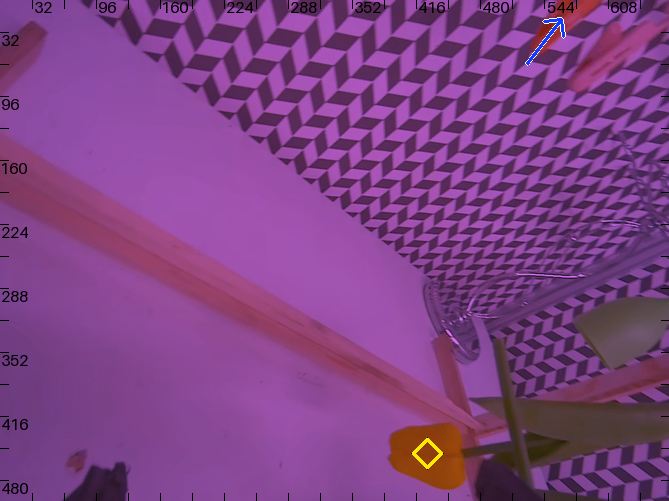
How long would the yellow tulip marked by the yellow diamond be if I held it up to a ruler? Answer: around 43 mm
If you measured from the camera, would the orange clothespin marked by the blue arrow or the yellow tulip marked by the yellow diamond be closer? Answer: the yellow tulip
